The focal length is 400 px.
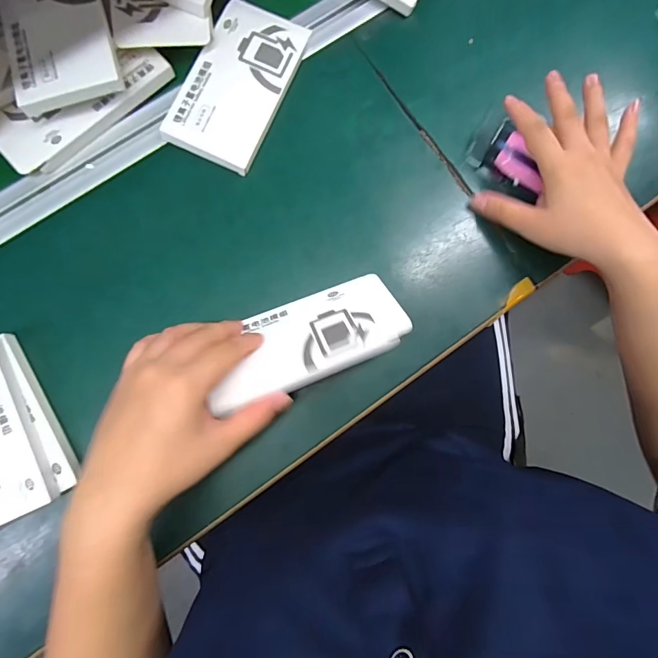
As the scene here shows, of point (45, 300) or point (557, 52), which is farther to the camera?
point (557, 52)

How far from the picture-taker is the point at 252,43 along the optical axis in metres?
0.361

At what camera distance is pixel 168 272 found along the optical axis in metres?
0.351

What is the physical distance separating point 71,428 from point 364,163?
33.9 centimetres

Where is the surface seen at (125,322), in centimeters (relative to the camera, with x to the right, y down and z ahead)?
(-17.6, -0.6, 35.0)

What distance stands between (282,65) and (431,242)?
0.680 feet

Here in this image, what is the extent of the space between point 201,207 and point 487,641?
353 mm

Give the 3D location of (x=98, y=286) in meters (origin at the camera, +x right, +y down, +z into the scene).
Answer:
(-0.201, -0.037, 0.353)

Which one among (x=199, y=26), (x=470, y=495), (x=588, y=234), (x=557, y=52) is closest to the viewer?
(x=470, y=495)

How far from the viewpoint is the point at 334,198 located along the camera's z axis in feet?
1.199

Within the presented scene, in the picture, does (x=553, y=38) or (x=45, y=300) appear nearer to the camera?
(x=45, y=300)

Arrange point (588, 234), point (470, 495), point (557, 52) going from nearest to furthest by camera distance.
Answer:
1. point (470, 495)
2. point (588, 234)
3. point (557, 52)

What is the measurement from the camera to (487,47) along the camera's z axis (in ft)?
1.267

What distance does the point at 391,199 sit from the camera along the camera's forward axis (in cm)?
37.1

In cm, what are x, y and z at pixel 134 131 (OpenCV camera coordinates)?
(-17.2, -17.5, 35.7)

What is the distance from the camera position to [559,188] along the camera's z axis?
0.323 metres

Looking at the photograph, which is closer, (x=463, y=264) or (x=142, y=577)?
(x=142, y=577)

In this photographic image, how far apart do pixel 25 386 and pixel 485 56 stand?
0.501 metres

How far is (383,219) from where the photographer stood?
36.8 cm

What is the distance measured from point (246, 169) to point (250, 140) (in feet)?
0.085

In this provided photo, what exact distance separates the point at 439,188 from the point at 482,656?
0.339 meters

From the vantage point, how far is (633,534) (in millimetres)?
205

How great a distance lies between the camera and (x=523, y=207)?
0.340m
